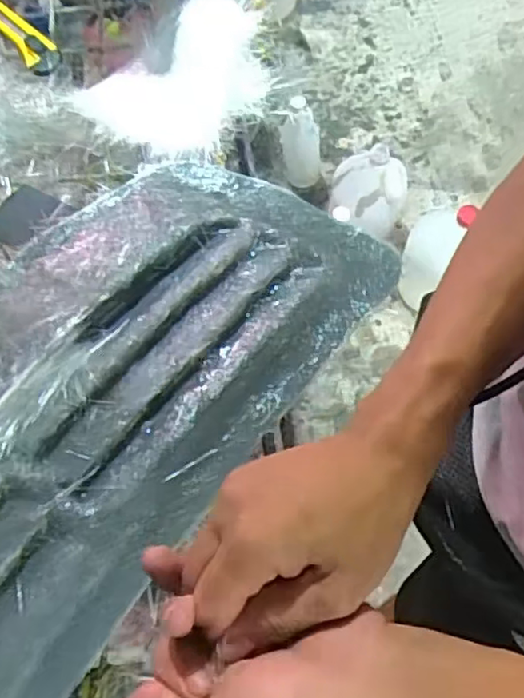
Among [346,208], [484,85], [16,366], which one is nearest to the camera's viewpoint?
[16,366]

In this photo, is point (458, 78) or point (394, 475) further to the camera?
point (458, 78)

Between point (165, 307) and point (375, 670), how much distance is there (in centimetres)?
34.4

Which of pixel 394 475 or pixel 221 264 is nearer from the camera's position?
pixel 394 475

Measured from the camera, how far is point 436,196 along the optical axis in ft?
4.699

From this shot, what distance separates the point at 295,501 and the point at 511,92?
1.496 metres

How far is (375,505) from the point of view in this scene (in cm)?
29.5

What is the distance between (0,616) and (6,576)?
1.04 inches

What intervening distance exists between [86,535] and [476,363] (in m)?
0.313

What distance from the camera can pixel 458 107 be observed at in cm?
148.0

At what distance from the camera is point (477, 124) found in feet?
4.825

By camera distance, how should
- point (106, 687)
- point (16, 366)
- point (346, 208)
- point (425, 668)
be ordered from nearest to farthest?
point (425, 668) → point (106, 687) → point (16, 366) → point (346, 208)

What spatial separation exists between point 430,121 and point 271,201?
104.9 centimetres

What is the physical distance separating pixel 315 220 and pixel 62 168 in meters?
0.265

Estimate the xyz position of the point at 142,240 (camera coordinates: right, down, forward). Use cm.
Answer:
(-10.6, -9.6, 56.6)

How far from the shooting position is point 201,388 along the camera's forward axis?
0.524 metres

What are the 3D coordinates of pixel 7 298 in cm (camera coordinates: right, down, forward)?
(-21.4, -4.3, 54.8)

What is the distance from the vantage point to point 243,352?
0.537 meters

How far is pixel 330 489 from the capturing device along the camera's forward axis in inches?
11.72

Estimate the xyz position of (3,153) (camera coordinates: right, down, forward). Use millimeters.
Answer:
(-258, -196, 645)

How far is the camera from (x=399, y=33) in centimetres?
152.9

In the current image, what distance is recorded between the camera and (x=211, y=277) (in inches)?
22.13

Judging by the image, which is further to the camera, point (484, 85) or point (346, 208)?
point (484, 85)
